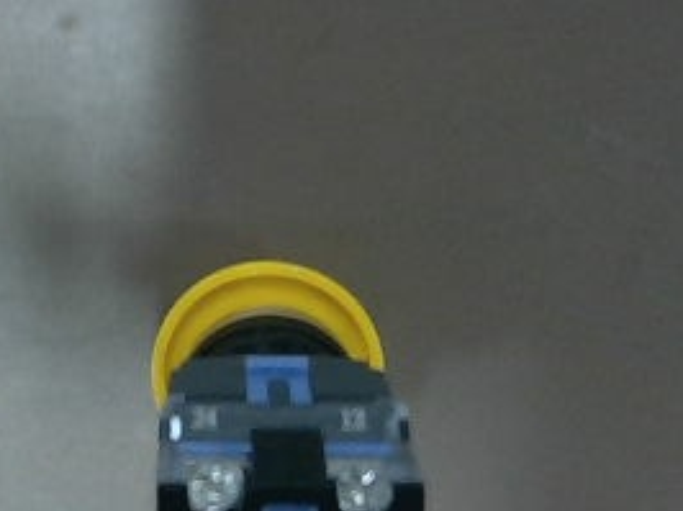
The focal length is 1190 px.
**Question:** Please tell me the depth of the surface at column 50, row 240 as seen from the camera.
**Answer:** 8 inches.

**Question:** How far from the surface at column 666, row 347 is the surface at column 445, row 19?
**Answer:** 3 inches.

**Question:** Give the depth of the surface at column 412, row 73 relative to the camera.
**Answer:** 8 inches.

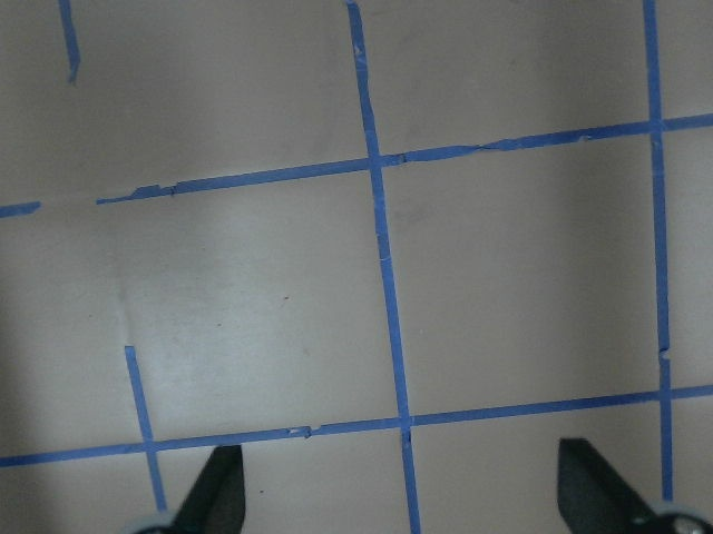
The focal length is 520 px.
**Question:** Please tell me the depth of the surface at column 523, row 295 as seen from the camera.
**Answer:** 18 inches.

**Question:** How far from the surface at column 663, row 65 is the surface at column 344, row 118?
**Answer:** 11 inches.

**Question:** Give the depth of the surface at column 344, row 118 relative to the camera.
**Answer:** 17 inches.

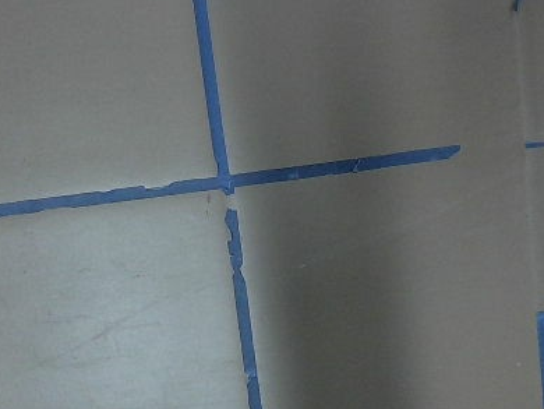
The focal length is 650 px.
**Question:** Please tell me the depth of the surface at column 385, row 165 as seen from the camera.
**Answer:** 20 inches.

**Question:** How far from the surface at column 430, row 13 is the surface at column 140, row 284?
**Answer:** 12 inches.

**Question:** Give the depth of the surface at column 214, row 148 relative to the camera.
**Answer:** 20 inches.

